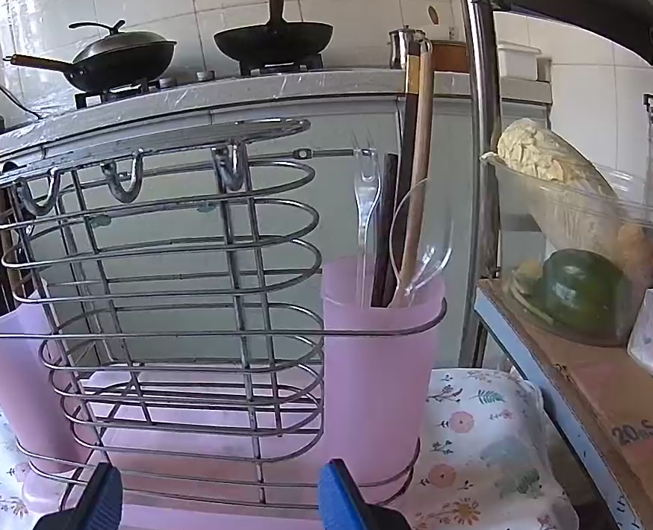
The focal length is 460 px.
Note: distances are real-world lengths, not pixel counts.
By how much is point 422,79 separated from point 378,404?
6.29 inches

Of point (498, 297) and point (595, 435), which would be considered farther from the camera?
point (498, 297)

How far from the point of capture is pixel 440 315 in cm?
19.7

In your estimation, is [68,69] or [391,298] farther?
[68,69]

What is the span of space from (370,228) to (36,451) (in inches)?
9.45

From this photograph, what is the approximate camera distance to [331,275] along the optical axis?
0.716 ft

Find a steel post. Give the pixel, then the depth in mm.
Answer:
(482, 148), 526 mm

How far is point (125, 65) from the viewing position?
1063 mm

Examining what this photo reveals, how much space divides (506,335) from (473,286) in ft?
0.367

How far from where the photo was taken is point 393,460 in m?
0.216

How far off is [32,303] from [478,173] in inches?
19.49

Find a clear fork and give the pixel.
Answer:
(366, 207)

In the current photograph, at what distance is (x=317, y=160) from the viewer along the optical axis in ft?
3.187

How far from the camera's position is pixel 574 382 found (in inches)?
14.12

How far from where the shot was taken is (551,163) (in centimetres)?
45.4

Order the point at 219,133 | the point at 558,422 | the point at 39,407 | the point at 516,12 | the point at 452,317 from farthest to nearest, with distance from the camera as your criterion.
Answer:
the point at 452,317
the point at 516,12
the point at 558,422
the point at 39,407
the point at 219,133

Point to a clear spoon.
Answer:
[429, 252]

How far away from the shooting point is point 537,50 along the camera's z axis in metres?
0.913

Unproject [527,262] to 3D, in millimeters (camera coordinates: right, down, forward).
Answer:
(234, -12, 499)

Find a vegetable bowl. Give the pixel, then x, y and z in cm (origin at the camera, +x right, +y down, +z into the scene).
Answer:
(579,245), at (27.1, -3.4, 44.0)

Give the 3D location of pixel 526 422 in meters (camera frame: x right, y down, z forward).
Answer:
(0.164, 0.114, 0.327)
